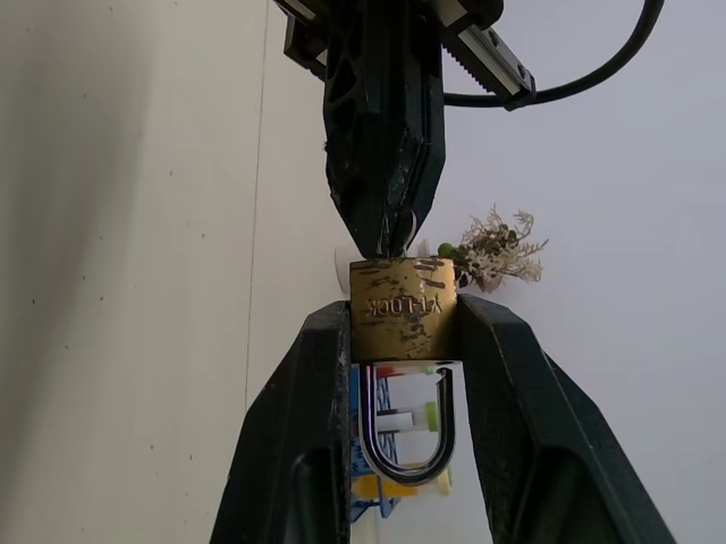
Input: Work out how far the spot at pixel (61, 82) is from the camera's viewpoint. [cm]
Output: 21cm
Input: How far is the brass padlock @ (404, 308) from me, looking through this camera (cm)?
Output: 10cm
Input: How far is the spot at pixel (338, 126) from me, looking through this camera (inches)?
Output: 4in
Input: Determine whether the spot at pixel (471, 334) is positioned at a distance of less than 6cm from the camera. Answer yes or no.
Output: No
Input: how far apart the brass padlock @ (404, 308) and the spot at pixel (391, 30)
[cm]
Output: 8cm
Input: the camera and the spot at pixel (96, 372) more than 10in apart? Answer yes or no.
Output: No
